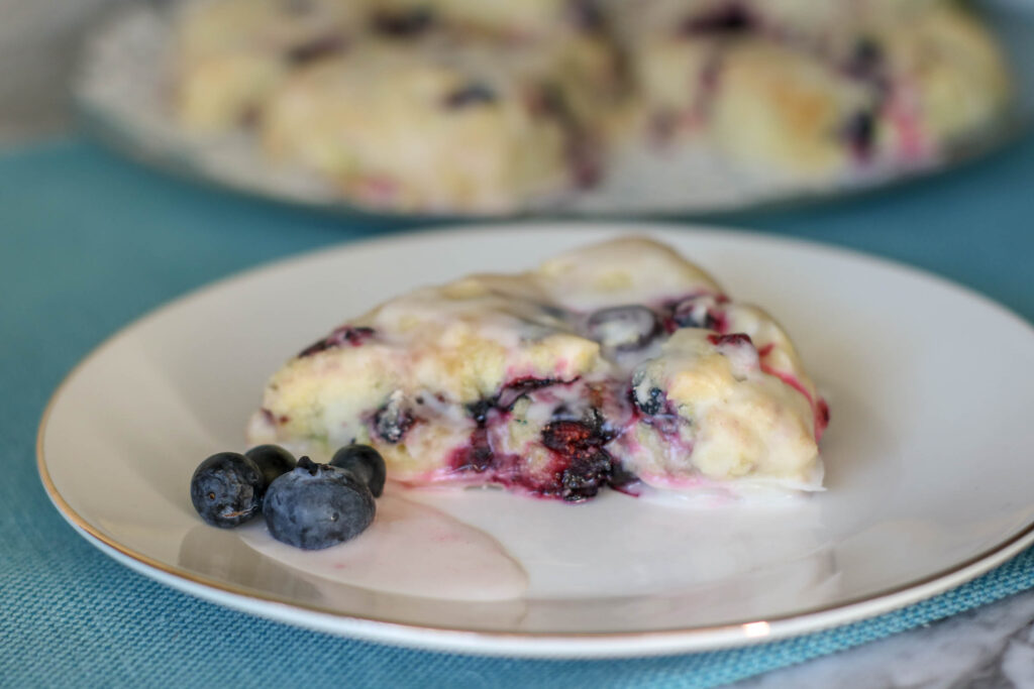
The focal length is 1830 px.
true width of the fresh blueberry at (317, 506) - 17 millimetres.
